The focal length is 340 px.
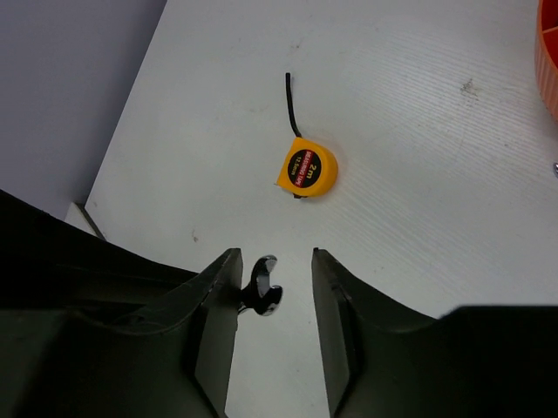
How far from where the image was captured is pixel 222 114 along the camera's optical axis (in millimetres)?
452

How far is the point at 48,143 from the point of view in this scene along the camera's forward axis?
1.914 feet

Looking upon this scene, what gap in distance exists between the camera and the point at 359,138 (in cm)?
34.1

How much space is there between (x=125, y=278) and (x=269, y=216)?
27.3cm

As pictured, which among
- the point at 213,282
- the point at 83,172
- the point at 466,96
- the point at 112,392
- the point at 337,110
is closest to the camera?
the point at 112,392

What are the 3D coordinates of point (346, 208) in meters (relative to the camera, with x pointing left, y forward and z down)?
(-0.070, 0.344, 0.001)

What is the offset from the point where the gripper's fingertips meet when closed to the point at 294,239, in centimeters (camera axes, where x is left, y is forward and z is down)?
(-2.0, 22.7, 1.4)

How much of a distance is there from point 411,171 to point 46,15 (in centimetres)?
54.1

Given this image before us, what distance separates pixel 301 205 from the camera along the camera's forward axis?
0.374m

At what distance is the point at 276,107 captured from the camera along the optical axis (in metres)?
0.402

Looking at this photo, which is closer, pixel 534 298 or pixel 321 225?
pixel 534 298

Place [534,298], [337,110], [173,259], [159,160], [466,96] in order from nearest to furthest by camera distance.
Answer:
[534,298] < [466,96] < [337,110] < [173,259] < [159,160]

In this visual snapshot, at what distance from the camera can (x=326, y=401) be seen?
341mm

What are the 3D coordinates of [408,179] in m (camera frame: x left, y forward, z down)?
(-0.120, 0.311, -0.025)

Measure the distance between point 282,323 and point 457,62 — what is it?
12.03 inches

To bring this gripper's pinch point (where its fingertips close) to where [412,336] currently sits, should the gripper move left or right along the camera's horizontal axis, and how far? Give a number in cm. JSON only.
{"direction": "right", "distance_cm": 1.7}

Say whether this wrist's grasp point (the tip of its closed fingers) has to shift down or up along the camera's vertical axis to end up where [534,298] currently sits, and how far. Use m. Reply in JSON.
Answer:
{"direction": "down", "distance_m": 0.047}

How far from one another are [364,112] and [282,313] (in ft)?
0.754

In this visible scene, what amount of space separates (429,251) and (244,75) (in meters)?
0.302

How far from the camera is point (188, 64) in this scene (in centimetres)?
50.0

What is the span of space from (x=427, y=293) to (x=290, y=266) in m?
0.141

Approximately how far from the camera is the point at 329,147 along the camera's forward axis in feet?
1.178

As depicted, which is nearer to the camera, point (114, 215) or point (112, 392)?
point (112, 392)

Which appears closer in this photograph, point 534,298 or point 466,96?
point 534,298

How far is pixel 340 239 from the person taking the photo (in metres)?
0.345

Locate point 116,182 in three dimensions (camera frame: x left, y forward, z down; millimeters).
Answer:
(274, 586, -43)

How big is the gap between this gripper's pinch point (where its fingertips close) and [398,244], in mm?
199
